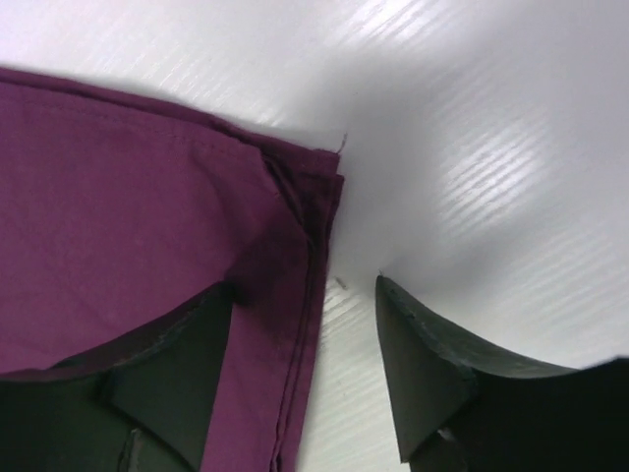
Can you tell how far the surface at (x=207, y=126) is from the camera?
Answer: 136 mm.
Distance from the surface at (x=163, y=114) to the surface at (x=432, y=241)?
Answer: 106 mm.
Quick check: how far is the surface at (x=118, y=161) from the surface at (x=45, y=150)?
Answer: 30 mm.
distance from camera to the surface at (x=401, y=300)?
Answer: 117 mm.
